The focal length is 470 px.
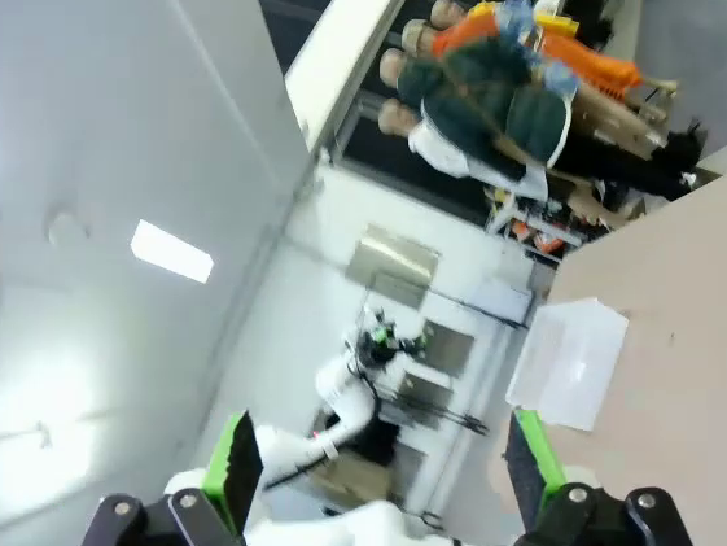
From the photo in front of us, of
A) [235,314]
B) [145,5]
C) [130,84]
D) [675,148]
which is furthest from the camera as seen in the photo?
[235,314]

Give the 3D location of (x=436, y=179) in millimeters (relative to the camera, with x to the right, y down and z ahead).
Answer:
(671, -868, 4282)

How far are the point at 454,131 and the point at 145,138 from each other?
139.1cm

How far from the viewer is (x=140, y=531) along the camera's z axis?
0.083 metres

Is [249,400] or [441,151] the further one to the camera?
[249,400]

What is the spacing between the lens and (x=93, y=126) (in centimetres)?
158.8

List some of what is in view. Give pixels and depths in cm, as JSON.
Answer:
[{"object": "basket", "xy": [570, 362], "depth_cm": 83.0}]

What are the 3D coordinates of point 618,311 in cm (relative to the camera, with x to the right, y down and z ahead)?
(43.7, 6.6, 72.3)

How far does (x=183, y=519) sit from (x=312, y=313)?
3.941 metres

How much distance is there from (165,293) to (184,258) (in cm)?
24.1

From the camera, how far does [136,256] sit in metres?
2.204

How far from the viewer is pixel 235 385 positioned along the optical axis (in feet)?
12.744

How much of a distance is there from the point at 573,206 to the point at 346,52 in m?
2.648

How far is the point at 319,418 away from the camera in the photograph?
3826mm

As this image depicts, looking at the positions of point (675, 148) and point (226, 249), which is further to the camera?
point (226, 249)

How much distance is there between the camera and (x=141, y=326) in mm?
2460

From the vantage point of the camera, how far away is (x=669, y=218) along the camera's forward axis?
2.125ft

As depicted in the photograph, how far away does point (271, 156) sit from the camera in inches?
132.36
